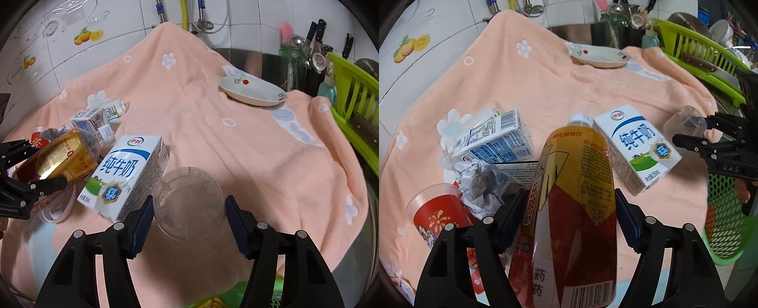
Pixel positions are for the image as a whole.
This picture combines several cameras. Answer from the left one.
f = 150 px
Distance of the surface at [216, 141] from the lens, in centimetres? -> That's 20.0 centimetres.
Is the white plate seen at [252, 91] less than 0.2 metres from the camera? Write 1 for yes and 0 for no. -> 0
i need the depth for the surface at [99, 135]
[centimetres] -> Close to 16.0 centimetres.
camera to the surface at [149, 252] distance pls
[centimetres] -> About 11.8 centimetres.
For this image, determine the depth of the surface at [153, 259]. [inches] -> Maybe 4.4 inches.
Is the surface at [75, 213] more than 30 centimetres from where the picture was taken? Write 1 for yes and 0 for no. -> 0
